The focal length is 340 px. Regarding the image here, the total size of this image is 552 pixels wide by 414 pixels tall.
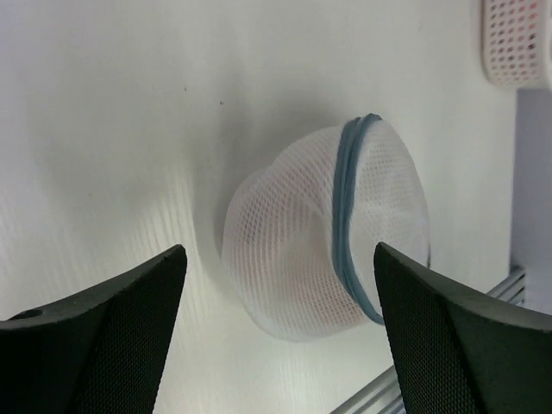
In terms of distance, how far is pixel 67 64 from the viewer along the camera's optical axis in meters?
0.200

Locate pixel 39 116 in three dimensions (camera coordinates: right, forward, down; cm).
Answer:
(-14.1, 19.4, -5.4)

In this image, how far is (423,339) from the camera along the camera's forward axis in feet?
0.321

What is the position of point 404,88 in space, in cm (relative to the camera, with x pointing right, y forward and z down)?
(14.3, 39.0, -13.9)

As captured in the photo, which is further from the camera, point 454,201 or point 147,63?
point 454,201

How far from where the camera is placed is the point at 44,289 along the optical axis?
0.677 feet

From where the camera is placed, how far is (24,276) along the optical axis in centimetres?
20.0

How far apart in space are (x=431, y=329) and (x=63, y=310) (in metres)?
0.094

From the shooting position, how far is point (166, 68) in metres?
0.233

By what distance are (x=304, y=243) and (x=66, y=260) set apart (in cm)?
15.0

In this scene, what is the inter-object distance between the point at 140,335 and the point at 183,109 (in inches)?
7.16

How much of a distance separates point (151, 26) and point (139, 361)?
0.698ft

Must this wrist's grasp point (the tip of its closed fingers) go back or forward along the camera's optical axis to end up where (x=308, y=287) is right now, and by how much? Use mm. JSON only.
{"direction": "forward", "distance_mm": 58}

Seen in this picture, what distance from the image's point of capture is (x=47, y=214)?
20.3 cm

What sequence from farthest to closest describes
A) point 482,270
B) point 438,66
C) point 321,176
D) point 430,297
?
1. point 482,270
2. point 438,66
3. point 321,176
4. point 430,297

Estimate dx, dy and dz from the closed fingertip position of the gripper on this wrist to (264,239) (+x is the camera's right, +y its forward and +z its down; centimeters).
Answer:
(-0.8, 5.8, 0.0)

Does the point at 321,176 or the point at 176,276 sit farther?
the point at 321,176

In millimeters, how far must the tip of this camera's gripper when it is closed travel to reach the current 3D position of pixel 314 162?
69

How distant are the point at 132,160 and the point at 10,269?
9.5cm

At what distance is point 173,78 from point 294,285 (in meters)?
0.164

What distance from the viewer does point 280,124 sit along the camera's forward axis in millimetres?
295

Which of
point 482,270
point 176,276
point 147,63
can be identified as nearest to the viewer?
point 176,276

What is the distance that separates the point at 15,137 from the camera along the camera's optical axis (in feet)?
0.622

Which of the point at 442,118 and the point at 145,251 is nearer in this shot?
the point at 145,251

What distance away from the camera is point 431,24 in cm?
40.7

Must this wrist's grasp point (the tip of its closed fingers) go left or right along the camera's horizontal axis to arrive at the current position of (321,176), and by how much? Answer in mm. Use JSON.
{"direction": "right", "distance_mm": 24}

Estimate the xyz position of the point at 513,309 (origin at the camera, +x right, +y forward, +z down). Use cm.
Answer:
(5.6, 8.0, 2.4)
